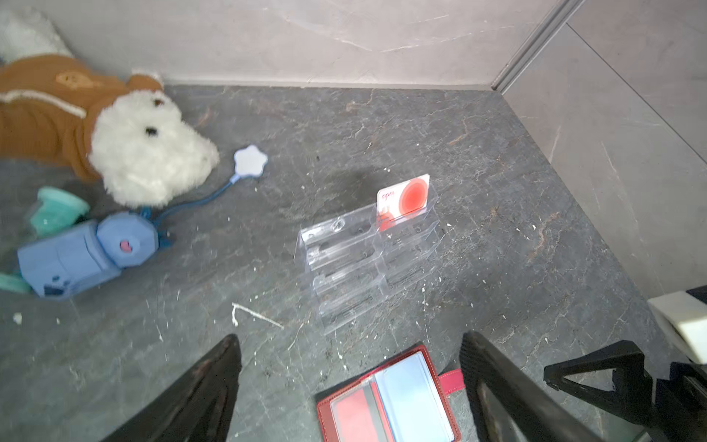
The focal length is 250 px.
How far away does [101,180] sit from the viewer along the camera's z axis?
32.6 centimetres

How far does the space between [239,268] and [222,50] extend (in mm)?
365

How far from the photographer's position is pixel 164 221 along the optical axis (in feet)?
1.081

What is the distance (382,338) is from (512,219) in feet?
1.190

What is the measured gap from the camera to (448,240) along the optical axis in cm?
44.4

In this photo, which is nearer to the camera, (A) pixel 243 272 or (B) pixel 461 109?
(A) pixel 243 272

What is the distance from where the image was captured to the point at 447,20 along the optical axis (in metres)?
0.516

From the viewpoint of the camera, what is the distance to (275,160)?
41.4 centimetres

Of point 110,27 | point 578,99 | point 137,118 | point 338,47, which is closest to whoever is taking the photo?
point 137,118

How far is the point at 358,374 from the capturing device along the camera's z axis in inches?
12.62

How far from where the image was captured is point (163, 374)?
27.1 centimetres

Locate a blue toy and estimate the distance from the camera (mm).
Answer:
(86,252), 248 mm

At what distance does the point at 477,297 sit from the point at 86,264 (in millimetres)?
502

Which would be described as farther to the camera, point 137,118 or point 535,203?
point 535,203

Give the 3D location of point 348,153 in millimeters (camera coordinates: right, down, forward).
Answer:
(-9, -120, 463)

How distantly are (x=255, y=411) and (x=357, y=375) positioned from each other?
12.0cm

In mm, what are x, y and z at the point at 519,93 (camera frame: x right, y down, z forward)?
(488, -352, 716)

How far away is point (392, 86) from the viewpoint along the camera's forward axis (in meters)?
0.589
